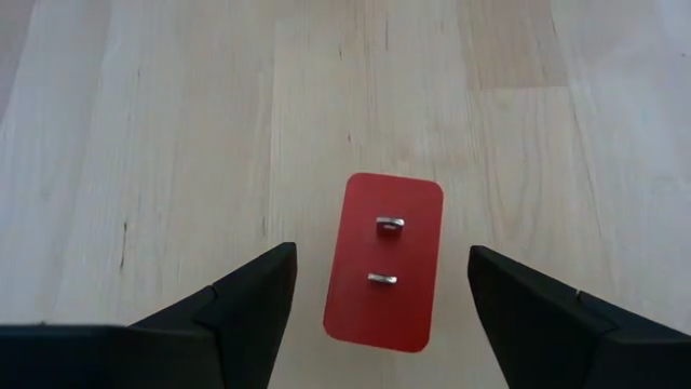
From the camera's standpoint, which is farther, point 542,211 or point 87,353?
point 542,211

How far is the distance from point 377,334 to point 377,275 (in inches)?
0.59

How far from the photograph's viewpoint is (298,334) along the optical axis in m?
0.143

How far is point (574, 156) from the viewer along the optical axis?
155mm

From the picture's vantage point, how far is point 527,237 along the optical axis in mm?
147

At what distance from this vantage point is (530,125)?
160mm

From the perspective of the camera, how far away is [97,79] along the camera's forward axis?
0.184 metres

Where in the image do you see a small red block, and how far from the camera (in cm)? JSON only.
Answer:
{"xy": [384, 263], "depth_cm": 9.3}

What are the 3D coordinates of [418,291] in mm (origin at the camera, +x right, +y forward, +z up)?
(18, 91, -24)

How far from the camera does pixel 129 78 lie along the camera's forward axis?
18.2 cm

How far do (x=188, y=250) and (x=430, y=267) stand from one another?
0.112 meters

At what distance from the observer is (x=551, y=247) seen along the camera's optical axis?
145 millimetres

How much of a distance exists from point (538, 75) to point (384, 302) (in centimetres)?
14.1

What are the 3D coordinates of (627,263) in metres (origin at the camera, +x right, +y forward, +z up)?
(0.114, 0.141, -0.027)

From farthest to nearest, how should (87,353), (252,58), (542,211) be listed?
1. (252,58)
2. (542,211)
3. (87,353)

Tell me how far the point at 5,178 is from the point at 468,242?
0.731 feet

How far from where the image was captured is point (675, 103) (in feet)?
0.519
